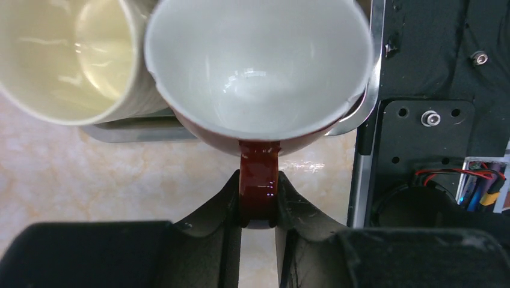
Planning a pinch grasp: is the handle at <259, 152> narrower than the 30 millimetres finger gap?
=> Yes.
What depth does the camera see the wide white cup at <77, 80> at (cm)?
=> About 19.1 centimetres.
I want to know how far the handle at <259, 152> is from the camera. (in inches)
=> Roughly 4.9 inches.
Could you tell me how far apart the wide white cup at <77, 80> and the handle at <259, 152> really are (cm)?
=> 15.9 centimetres or so.
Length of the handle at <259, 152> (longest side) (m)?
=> Somewhere around 0.040 metres.
